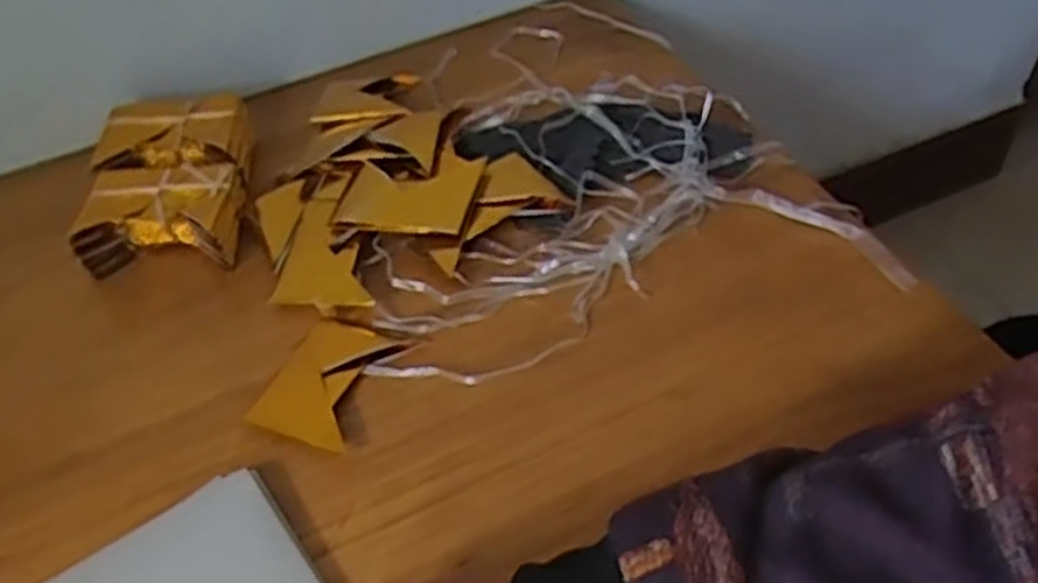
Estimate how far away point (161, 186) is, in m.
0.643
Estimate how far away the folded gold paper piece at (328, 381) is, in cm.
56.2
